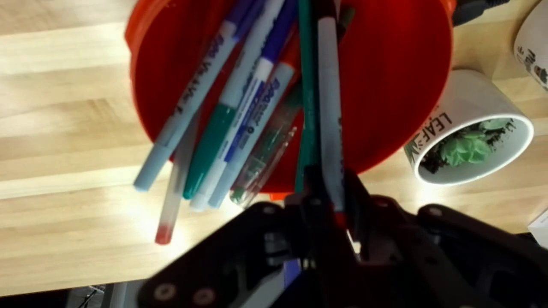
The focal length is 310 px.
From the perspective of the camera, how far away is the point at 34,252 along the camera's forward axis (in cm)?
38.8

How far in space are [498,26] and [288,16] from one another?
0.502 ft

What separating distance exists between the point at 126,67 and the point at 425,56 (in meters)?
0.18

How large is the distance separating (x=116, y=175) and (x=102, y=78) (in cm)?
11.1

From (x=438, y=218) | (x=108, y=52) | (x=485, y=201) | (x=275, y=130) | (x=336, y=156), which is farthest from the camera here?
(x=485, y=201)

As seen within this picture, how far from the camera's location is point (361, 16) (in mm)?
183

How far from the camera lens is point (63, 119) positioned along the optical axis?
23.2 centimetres

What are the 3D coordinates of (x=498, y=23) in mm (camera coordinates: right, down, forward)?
(148, -86, 208)

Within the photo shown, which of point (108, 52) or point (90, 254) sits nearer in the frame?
point (108, 52)

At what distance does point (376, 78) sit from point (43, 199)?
32.1 cm

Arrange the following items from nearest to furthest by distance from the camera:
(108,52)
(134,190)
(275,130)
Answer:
1. (275,130)
2. (108,52)
3. (134,190)

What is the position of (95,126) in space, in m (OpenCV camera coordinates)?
(-0.137, -0.021, 0.240)

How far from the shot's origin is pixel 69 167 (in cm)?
27.3

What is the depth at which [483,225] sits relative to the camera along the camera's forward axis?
111 millimetres

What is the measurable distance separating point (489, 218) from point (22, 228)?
0.59 m

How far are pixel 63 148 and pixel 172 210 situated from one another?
0.16m

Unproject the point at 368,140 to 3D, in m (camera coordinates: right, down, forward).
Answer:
(0.056, -0.008, 0.186)

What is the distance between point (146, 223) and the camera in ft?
1.19

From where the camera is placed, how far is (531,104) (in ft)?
0.89

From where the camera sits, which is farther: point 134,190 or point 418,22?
point 134,190

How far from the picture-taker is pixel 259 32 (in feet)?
0.49

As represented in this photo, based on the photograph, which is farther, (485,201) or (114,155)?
(485,201)

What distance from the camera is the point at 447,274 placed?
0.262ft
